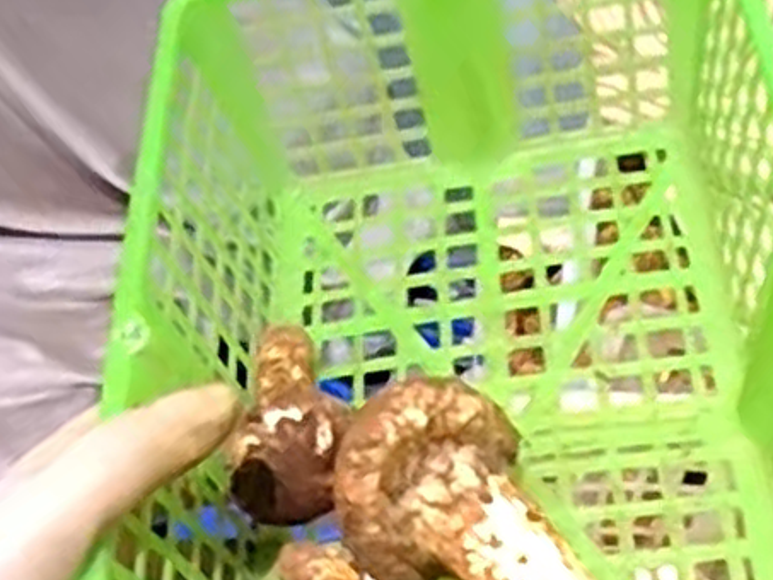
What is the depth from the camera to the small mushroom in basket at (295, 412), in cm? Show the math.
Opposite edges: (301, 327), (267, 527)
True size parallel to the image plane ≈ 7.2 cm
Apparent size = √((301 − 267)² + (527 − 327)²) = 203 px
Focal length ≈ 1120 px
Distance from the camera = focal length × true size ÷ apparent size = 1120 × 7.2 ÷ 203 = 39.7 cm
